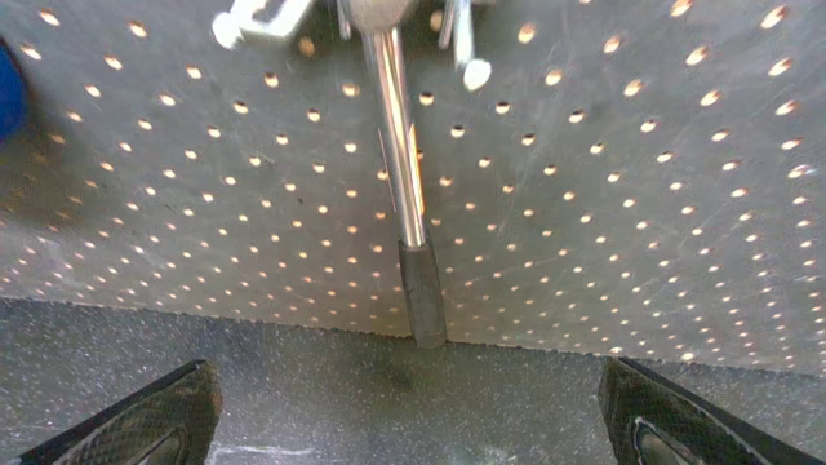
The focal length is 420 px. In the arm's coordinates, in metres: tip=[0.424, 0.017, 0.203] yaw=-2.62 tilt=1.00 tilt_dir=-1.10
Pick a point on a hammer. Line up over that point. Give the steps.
Hammer: at (394, 155)
Going straight down, the gripper lands at: (388, 428)
Offset right in the image ≈ -0.006 m
Offset up in the image ≈ 0.076 m
Image right, in the arm's axes = (cos(yaw), sin(yaw)) = (cos(-2.62), sin(-2.62)) = (-0.867, -0.498)
Image up, in the arm's axes = (-sin(yaw), cos(yaw)) = (0.498, -0.867)
Move = offset right · image right + offset up · image up = -0.006 · (-0.867, -0.498) + 0.076 · (0.498, -0.867) = (0.043, -0.063) m
Goal = tip + move = (0.424, 0.017) + (0.043, -0.063) = (0.467, -0.046) m
Distance to move = √(0.043² + (-0.063)²) = 0.076 m
Lined up before moving (within 0.02 m)? 0.076 ≥ 0.02, so no
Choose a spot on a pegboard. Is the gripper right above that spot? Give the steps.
Pegboard: at (671, 194)
Going straight down, the gripper lands at: (388, 428)
Offset right in the image ≈ 0.107 m
Offset up in the image ≈ 0.077 m
Image right, in the arm's axes = (cos(yaw), sin(yaw)) = (cos(-2.62), sin(-2.62)) = (-0.867, -0.498)
Image up, in the arm's axes = (-sin(yaw), cos(yaw)) = (0.498, -0.867)
Move = offset right · image right + offset up · image up = 0.107 · (-0.867, -0.498) + 0.077 · (0.498, -0.867) = (-0.054, -0.120) m
Goal = tip + move = (0.424, 0.017) + (-0.054, -0.120) = (0.370, -0.103) m
Distance to move = √((-0.054)² + (-0.120)²) = 0.132 m
Lined up (within 0.02 m)? 0.132 ≥ 0.02, so no
